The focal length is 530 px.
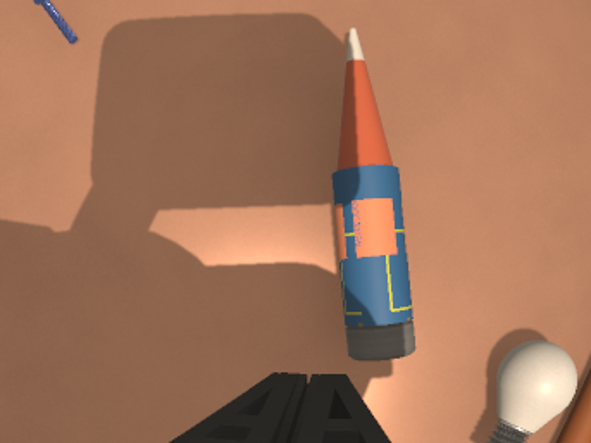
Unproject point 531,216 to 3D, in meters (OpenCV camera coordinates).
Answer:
(0.075, -0.001, 0.156)

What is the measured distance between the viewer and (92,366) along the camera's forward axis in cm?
14.1

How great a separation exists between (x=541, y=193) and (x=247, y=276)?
9.6 centimetres

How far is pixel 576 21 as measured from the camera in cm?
16.6

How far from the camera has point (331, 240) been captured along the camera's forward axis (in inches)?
5.91

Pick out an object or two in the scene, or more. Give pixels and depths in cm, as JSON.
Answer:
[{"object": "marker", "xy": [369, 226], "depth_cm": 13.3}, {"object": "bolt", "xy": [43, 0], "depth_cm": 14.6}, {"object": "bulb", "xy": [529, 395], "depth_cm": 12.8}]

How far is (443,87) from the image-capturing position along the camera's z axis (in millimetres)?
158

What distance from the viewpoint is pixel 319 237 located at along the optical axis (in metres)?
0.150

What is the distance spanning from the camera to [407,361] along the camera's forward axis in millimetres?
148

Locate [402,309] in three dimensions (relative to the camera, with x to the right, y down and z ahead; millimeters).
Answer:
(27, 23, 132)

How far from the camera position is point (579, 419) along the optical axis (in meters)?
0.141

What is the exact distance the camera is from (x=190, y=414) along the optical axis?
14.2cm
